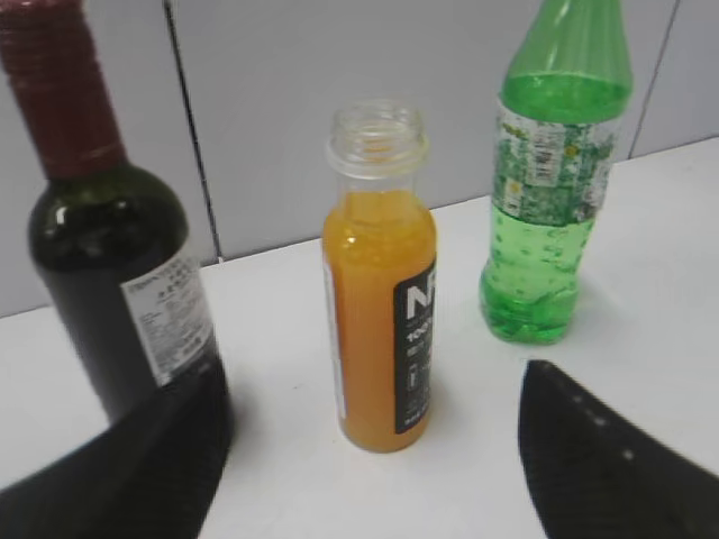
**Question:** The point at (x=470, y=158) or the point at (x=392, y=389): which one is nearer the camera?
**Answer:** point at (x=392, y=389)

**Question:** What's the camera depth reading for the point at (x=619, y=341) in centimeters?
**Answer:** 35.4

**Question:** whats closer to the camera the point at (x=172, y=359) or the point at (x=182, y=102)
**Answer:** point at (x=172, y=359)

